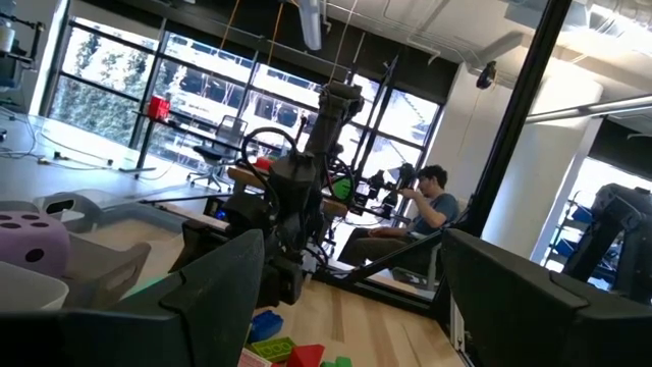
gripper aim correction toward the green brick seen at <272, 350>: Left by 0.082 m, down by 0.283 m.
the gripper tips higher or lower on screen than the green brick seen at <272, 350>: Higher.
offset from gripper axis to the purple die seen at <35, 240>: Left by 0.337 m, down by 0.124 m.
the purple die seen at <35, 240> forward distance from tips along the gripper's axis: 0.223 m.
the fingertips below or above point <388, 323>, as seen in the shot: Above.
